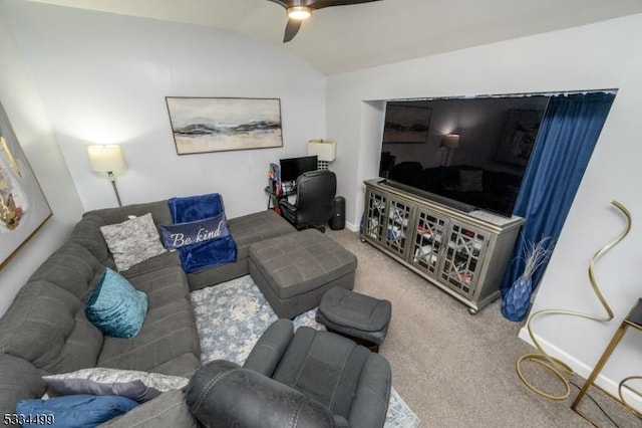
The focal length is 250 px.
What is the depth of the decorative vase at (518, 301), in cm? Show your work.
Edges: (523, 275), (511, 321)
Physical size ≈ 39.9 cm
Size in pixels = √((523 − 511)² + (321 − 275)²) = 48 px
Distance from the camera = focal length × physical size ÷ size in pixels = 250 × 39.9 ÷ 48 = 207.8 cm
